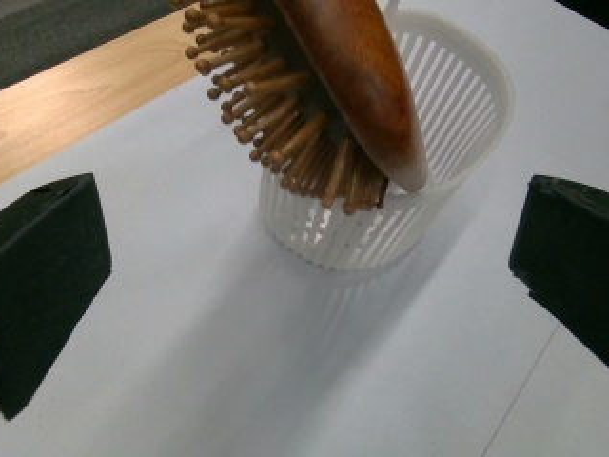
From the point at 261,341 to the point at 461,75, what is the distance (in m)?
0.187

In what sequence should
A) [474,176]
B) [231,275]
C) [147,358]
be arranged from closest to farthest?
[147,358], [231,275], [474,176]

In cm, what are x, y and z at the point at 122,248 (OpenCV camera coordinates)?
(-10.7, 1.2, 23.6)

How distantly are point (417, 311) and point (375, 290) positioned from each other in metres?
0.027

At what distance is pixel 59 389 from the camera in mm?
195

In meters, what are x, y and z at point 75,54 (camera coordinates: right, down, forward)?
(-0.684, -0.519, 1.189)

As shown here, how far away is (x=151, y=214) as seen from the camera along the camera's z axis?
251mm

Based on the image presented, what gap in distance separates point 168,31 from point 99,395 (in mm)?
308

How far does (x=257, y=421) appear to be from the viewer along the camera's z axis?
0.203 meters

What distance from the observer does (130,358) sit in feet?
0.679

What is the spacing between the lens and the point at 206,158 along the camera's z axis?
0.278 meters

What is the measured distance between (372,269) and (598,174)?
8.32 inches

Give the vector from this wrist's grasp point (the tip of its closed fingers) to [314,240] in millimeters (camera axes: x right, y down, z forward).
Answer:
(6, 11, 119)

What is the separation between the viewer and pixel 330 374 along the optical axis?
0.220 m

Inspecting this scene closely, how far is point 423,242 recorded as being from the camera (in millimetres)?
272

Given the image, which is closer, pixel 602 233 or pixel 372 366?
pixel 602 233

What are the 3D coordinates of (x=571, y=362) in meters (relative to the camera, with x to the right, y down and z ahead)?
(0.155, 0.078, 0.246)

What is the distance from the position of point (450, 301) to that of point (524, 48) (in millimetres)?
286

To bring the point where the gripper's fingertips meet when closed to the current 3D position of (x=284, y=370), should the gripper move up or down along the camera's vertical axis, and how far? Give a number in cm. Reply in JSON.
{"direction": "down", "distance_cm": 7.9}

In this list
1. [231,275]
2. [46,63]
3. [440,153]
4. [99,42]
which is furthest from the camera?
[99,42]

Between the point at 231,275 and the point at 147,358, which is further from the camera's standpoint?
the point at 231,275

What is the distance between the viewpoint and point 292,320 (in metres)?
0.231

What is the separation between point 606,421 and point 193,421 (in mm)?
221

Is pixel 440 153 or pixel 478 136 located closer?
pixel 478 136

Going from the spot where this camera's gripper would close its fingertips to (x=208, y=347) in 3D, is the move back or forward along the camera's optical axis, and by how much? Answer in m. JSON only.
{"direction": "forward", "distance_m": 0.109}

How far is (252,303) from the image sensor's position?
9.16 inches

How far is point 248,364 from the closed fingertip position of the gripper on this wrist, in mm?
135
